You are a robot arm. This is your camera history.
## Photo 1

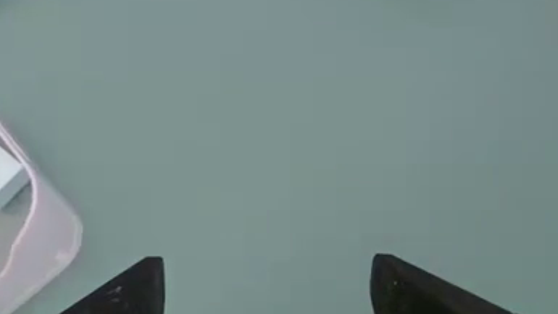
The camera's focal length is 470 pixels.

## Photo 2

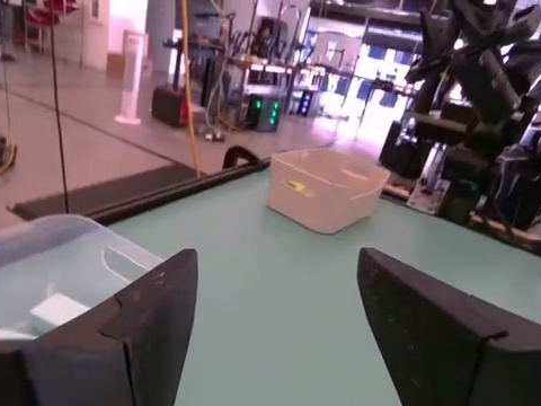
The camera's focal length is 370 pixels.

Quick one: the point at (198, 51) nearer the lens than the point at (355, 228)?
no
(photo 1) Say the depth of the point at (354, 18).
322 mm
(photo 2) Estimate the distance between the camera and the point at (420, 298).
76 mm
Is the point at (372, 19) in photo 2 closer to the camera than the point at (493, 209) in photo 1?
no
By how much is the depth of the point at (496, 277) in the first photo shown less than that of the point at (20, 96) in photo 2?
3510 mm
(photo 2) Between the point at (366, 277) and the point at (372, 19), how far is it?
4411 mm
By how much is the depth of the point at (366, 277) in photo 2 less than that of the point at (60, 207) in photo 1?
153 mm
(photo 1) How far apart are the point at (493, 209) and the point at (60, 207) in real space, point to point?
247 mm
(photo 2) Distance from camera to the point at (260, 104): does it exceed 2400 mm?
yes
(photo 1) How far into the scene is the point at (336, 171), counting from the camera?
284 mm
